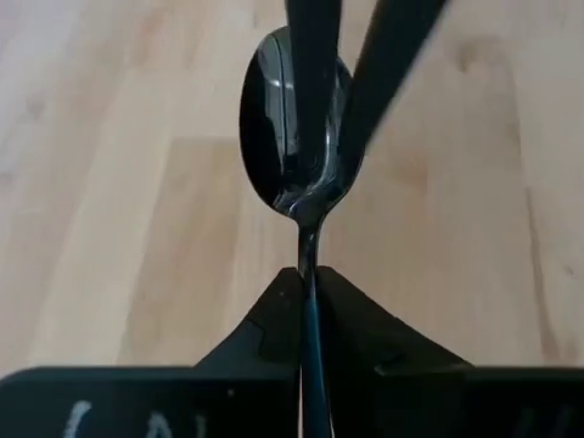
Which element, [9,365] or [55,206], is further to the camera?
[55,206]

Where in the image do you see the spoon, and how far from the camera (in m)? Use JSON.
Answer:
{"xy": [296, 139], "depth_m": 0.089}

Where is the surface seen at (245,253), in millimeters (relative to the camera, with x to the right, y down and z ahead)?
(-23, 17, 194)

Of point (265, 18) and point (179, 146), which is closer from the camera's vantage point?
point (179, 146)

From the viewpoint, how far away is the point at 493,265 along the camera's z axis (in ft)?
0.598

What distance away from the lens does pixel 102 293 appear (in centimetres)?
19.1

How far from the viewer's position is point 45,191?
21.7 centimetres

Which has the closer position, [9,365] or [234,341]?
[234,341]

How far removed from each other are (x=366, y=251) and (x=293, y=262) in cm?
3.5

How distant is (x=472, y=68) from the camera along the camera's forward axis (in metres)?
0.226

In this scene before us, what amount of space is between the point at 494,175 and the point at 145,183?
0.181 m

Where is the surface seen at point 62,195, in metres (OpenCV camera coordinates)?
(-0.130, -0.013, 0.215)

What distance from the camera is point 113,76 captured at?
247 mm

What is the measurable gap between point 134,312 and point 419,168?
159mm

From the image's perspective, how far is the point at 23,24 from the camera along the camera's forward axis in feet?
0.899

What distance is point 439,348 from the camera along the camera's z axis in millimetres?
64

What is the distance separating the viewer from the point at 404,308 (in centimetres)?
17.8

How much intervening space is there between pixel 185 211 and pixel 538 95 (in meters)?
0.197
